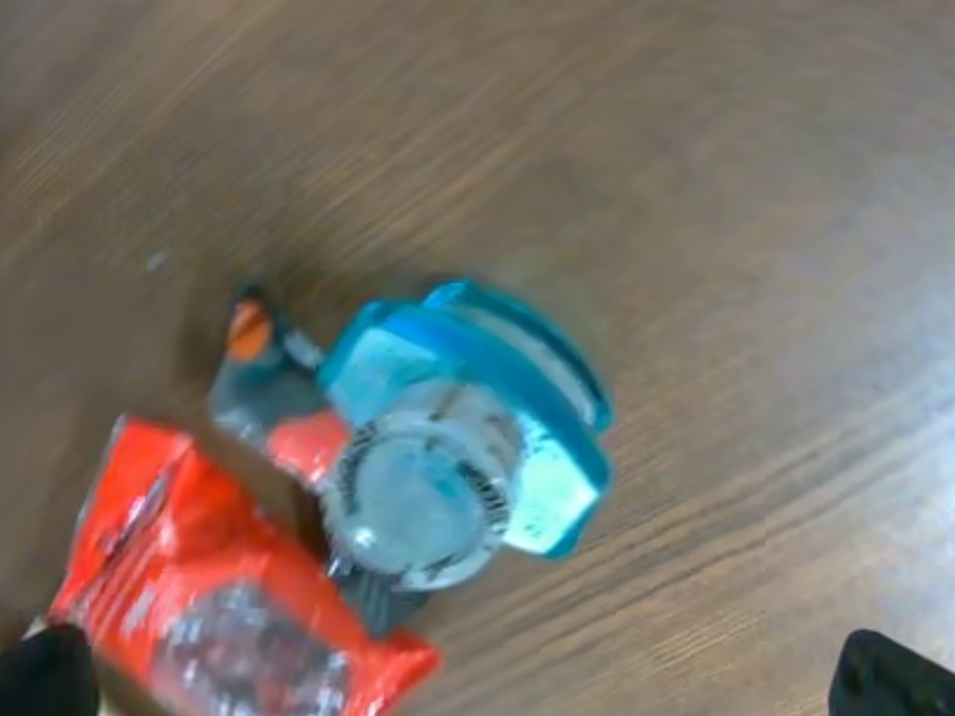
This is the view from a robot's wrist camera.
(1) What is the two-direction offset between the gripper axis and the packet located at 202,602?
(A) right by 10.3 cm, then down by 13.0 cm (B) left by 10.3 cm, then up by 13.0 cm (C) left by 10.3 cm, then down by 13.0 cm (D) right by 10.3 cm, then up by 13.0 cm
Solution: C
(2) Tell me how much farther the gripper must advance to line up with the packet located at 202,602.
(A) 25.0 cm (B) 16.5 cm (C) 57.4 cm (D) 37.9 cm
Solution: B
